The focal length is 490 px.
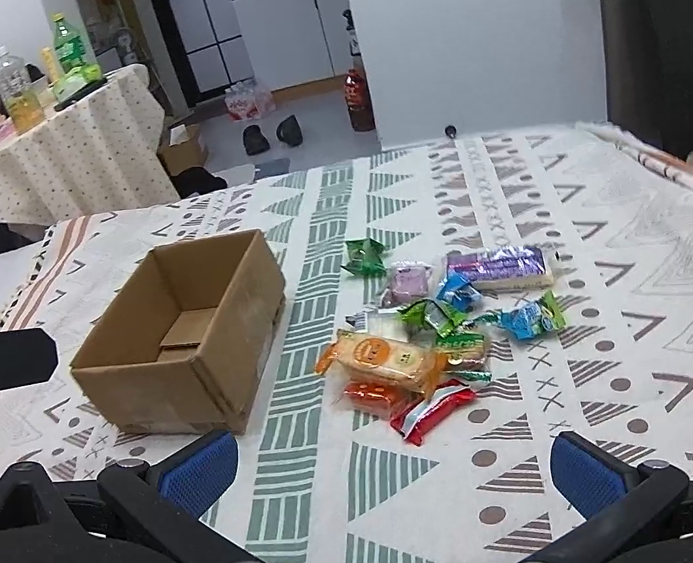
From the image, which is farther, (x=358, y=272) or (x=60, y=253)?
(x=60, y=253)

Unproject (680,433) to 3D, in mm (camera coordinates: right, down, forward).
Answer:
(251, 113, 294)

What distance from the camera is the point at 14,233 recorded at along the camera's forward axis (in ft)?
4.75

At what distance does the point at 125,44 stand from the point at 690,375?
11.664 ft

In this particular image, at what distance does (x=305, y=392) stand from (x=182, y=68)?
3.52m

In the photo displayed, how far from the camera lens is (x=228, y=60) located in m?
3.25

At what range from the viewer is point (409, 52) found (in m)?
1.56

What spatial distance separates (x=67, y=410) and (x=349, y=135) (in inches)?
74.35

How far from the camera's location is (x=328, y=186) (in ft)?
2.59

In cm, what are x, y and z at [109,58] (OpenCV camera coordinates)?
(-160.8, -150.2, 275.5)

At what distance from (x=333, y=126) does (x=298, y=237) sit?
70.20 inches

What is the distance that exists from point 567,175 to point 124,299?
58.4cm

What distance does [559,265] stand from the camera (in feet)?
1.61

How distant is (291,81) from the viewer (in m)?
2.84

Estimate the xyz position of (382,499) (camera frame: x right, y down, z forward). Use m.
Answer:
(0.025, 0.162, 0.339)

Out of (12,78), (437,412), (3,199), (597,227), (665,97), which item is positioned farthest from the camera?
(3,199)

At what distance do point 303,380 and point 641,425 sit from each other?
1.004ft

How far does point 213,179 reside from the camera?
195.1 cm

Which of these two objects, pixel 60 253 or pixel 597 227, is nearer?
pixel 597 227

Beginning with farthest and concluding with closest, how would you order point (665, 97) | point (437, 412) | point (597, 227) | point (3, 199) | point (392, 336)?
point (3, 199), point (665, 97), point (597, 227), point (392, 336), point (437, 412)

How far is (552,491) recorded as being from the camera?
11.63 inches

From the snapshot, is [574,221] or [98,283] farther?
[98,283]

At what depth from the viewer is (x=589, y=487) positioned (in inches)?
3.79
